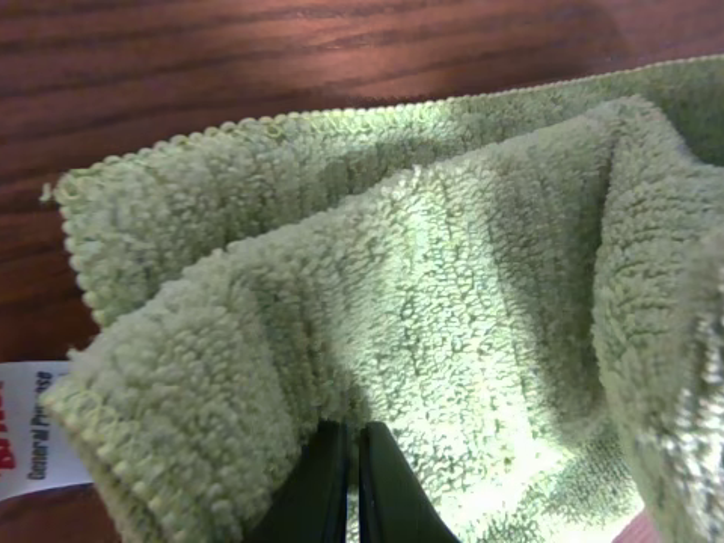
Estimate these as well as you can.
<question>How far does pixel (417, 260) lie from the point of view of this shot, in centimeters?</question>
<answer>9</answer>
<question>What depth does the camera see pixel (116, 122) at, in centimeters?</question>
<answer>8</answer>
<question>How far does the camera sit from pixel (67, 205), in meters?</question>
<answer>0.07</answer>
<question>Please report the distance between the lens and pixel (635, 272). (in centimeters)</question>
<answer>9</answer>
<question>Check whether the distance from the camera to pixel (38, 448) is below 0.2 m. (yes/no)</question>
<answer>Yes</answer>
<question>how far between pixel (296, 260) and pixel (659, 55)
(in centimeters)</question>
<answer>14</answer>
